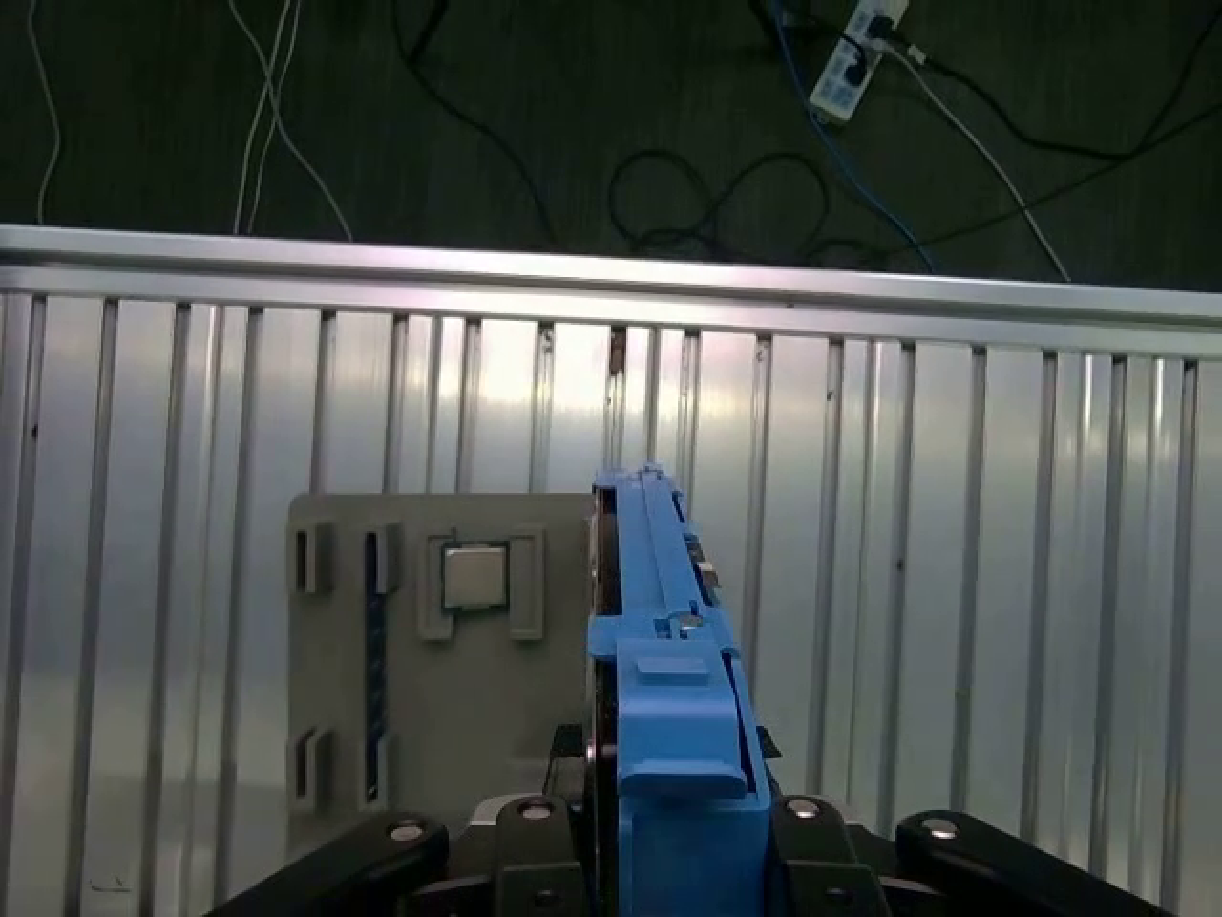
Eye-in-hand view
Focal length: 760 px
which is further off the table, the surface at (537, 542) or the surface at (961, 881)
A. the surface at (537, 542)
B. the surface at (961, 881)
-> B
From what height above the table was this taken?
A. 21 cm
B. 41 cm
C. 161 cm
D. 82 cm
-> B
